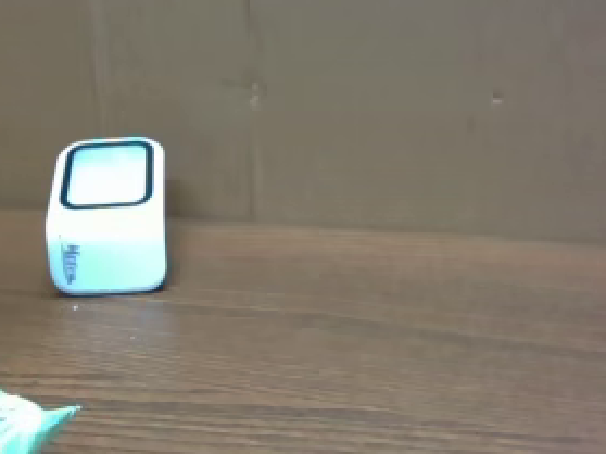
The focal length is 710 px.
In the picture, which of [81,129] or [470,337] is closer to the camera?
[470,337]

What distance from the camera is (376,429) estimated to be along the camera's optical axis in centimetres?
39.1

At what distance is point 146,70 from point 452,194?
0.932 feet

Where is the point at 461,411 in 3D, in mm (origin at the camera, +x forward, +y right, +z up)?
(409, 86, -103)

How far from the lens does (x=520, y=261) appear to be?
1.911 ft

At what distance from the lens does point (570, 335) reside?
0.485 m

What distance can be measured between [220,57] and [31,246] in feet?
0.770

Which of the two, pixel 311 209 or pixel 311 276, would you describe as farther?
pixel 311 209

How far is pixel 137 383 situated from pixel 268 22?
31.9 centimetres

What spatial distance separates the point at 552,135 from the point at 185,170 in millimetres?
305

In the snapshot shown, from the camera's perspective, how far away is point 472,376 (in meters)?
0.438

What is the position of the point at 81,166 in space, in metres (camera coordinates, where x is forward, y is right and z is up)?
(0.549, -0.178, 0.049)

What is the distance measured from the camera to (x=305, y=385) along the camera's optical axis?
0.425 metres

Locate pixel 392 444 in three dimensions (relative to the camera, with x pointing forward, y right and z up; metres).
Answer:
(0.381, 0.045, -0.115)

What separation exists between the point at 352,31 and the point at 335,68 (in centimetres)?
3.2

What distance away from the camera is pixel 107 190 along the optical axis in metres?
0.530

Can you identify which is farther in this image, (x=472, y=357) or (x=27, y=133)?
(x=27, y=133)

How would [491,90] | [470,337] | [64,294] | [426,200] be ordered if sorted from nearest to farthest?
[470,337]
[64,294]
[491,90]
[426,200]

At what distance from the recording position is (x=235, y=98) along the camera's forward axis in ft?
2.023

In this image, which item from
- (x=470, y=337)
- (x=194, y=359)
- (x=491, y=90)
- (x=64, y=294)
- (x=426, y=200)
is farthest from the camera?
(x=426, y=200)

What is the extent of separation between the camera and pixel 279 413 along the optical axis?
1.310 ft

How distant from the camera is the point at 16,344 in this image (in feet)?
1.499

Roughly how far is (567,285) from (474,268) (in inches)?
2.55
